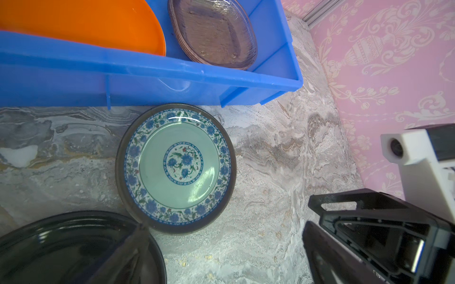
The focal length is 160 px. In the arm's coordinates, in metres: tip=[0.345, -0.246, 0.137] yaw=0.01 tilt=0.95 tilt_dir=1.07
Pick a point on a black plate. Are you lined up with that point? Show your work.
Black plate: pixel (61, 245)
Going straight down, the gripper lands at: (169, 213)
Offset right in the picture ≈ -0.087 m
Offset up in the picture ≈ -0.018 m
Picture right, in the arm's axes = (cos(yaw), sin(yaw)) = (cos(0.01), sin(0.01)) = (1.000, 0.010)
Picture up, in the arm's axes = (-sin(yaw), cos(yaw)) = (-0.010, 1.000)
Move = offset right × picture right + offset up × picture up = -0.087 × (1.000, 0.010) + (-0.018) × (-0.010, 1.000) = (-0.087, -0.019) m
Goal = tip + move = (0.345, -0.246) + (-0.087, -0.019) = (0.258, -0.265) m
Length of the move = √((-0.087)² + (-0.019)²) = 0.089 m
Lined up (within 0.02 m)? 0.089 ≥ 0.02, so no
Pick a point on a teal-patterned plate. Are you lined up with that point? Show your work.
Teal-patterned plate: pixel (176, 167)
Going straight down, the gripper lands at: (169, 213)
Offset right in the picture ≈ 0.004 m
Offset up in the picture ≈ 0.052 m
Picture right, in the arm's axes = (cos(yaw), sin(yaw)) = (cos(0.01), sin(0.01)) = (1.000, 0.010)
Picture up, in the arm's axes = (-sin(yaw), cos(yaw)) = (-0.010, 1.000)
Move = offset right × picture right + offset up × picture up = 0.004 × (1.000, 0.010) + 0.052 × (-0.010, 1.000) = (0.003, 0.052) m
Goal = tip + move = (0.345, -0.246) + (0.003, 0.052) = (0.348, -0.194) m
Length of the move = √(0.003² + 0.052²) = 0.052 m
Lined up (within 0.02 m)? 0.052 ≥ 0.02, so no
